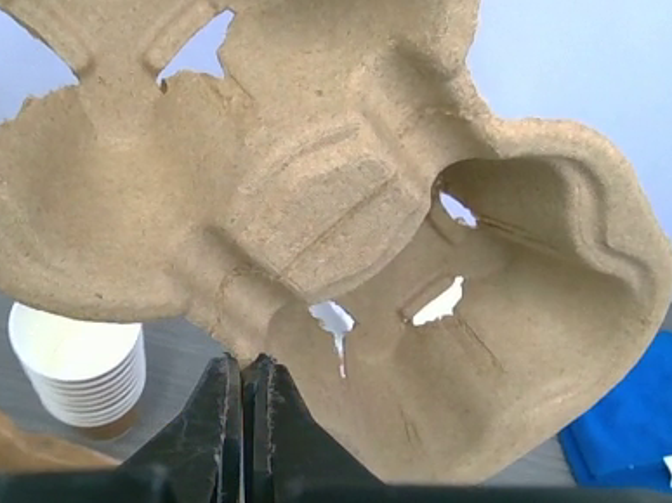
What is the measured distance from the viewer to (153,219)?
0.434 feet

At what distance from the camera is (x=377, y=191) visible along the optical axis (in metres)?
0.132

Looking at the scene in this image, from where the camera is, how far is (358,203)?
0.432ft

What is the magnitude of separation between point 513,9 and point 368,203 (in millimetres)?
466

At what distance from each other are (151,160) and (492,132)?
0.067 m

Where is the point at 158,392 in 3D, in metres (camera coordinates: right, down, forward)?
(-0.170, 0.136, 0.634)

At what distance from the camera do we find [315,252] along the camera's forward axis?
5.22 inches

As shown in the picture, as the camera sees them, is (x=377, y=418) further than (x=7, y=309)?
No

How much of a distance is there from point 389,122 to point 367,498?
0.100 metres

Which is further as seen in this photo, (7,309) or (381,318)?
(7,309)

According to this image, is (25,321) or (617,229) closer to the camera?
(617,229)

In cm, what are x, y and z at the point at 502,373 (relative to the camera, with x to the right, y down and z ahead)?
(4.0, 3.0, 17.0)

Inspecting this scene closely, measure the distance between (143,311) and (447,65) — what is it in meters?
0.071

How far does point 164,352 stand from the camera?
65.8 centimetres

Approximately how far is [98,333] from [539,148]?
378 mm

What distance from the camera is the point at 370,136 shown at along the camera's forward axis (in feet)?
0.425

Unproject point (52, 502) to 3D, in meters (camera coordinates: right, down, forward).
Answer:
(-0.015, 0.013, 0.034)

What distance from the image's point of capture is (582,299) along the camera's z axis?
0.173 metres

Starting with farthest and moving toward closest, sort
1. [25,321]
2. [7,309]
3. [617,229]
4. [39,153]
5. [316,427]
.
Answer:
1. [7,309]
2. [25,321]
3. [617,229]
4. [39,153]
5. [316,427]

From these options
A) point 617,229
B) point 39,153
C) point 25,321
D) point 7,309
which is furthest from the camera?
point 7,309

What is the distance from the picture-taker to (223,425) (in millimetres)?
101

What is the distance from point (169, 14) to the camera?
0.138 meters
